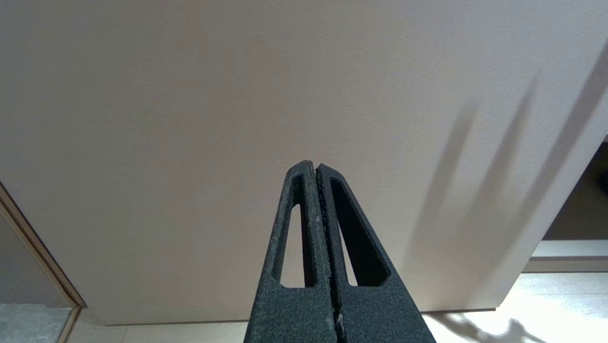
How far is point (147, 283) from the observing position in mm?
763

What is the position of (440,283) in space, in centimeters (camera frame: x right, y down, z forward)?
(29.3, 24.4, 81.9)

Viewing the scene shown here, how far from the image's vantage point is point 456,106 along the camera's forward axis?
552 millimetres

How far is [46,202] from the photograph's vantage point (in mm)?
613

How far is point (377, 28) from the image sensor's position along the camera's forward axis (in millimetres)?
475

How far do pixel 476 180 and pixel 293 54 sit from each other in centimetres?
37.5

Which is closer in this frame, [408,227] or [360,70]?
[360,70]

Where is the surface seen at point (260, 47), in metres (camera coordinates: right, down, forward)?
(-0.056, -0.156, 0.480)

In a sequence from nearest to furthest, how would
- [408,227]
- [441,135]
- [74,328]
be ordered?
[441,135]
[408,227]
[74,328]

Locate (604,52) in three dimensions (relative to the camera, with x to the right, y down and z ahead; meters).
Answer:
(0.390, -0.154, 0.518)

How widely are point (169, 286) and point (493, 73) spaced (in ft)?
2.316

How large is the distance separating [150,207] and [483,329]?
30.55 inches

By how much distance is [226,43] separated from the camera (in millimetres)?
473

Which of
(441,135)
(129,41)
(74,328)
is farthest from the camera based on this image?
(74,328)

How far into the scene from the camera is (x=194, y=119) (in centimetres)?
53.5

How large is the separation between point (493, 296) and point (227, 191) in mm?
660

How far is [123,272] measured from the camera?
737mm

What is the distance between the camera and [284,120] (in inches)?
21.51

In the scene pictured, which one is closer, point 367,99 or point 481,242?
point 367,99

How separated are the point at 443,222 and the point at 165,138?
0.506 meters

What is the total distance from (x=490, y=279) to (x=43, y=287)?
1.006 metres

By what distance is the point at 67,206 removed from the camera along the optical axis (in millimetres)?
621

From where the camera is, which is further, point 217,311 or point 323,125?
point 217,311
